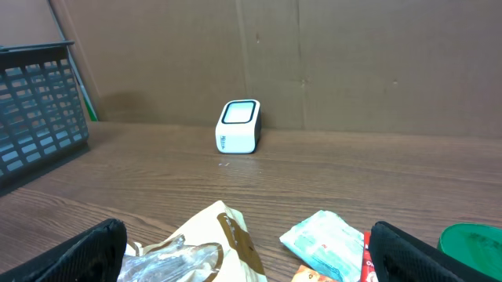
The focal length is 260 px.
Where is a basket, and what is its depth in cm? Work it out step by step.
Position in the image: (42, 120)
Endpoints: (44, 46), (44, 160)
Size in pixels = 160 - 46 = 114 px
True size: about 25.6 cm
Depth = focal length * true size / size in pixels = 260 * 25.6 / 114 = 58.4 cm
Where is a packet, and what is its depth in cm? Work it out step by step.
Position in the image: (323, 240)
Endpoints: (300, 223), (360, 268)
Size in pixels = sqrt((360 - 300)^2 + (268 - 223)^2) = 75 px
True size: about 8.0 cm
Depth = focal length * true size / size in pixels = 260 * 8.0 / 75 = 27.7 cm
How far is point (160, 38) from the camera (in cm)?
72.5
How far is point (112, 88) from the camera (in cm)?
90.9
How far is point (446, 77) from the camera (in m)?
0.484
